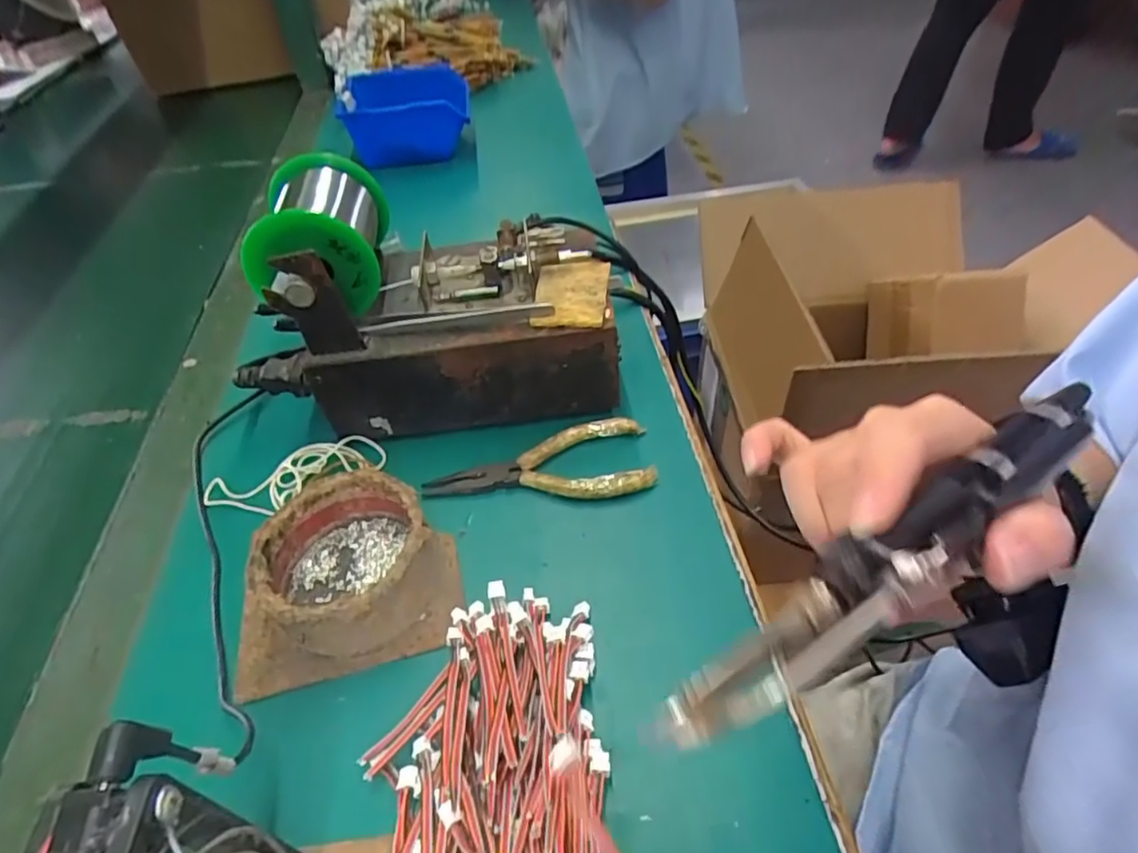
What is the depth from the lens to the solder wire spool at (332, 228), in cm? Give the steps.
Opposite edges: (352, 160), (352, 314)
True size parallel to the image plane: about 9.0 cm
Size in pixels = 314 - 160 = 154 px
Focal length: about 640 px
Depth = focal length * true size / size in pixels = 640 * 9.0 / 154 = 37.4 cm
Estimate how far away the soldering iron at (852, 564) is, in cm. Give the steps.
Opposite edges: (667, 733), (1091, 397)
True size parallel to the image plane: about 15.7 cm
Size in pixels = sqrt((1091 - 667)^2 + (733 - 397)^2) = 541 px
Depth = focal length * true size / size in pixels = 640 * 15.7 / 541 = 18.6 cm
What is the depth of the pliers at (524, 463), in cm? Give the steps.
Opposite edges: (421, 491), (656, 471)
True size parallel to the image plane: about 13.7 cm
Size in pixels = sqrt((656 - 421)^2 + (491 - 471)^2) = 236 px
Depth = focal length * true size / size in pixels = 640 * 13.7 / 236 = 37.2 cm
